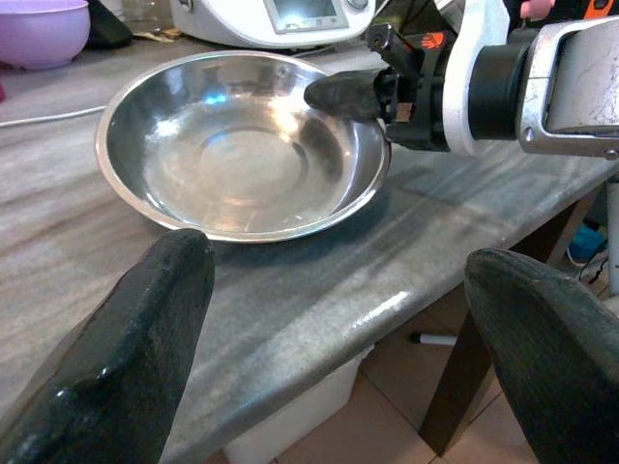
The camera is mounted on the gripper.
Q1. Nearer to camera: the surface at (250, 270), or the surface at (498, 340)? Format: JSON
A1. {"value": "surface at (498, 340)"}

Q2. Say the depth of the surface at (485, 328). I need it in inches. Format: JSON
A2. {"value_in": 3.7}

Q3. So how far away from us is the surface at (126, 192) in this picture (inches)? Format: JSON
A3. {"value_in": 7.4}

